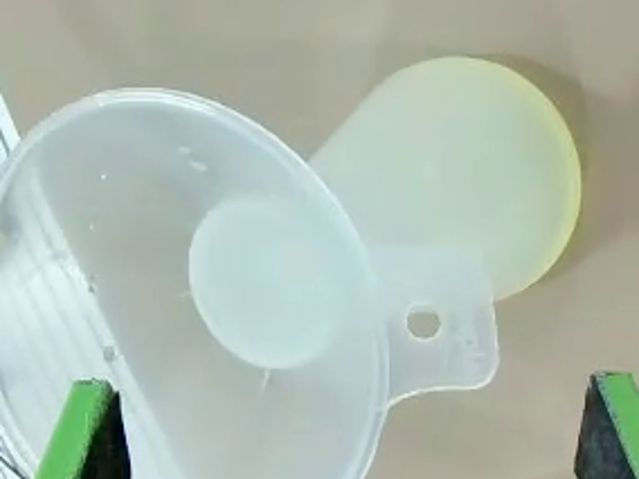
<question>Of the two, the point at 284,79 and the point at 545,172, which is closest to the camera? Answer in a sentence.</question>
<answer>For the point at 284,79 versus the point at 545,172, closer to the camera is the point at 545,172.</answer>
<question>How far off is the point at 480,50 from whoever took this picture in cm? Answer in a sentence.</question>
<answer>The distance between the lens and the point at 480,50 is 33.1 cm.</answer>
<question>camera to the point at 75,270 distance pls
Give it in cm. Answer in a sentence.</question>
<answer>From the lens, the point at 75,270 is about 18.6 cm away.</answer>
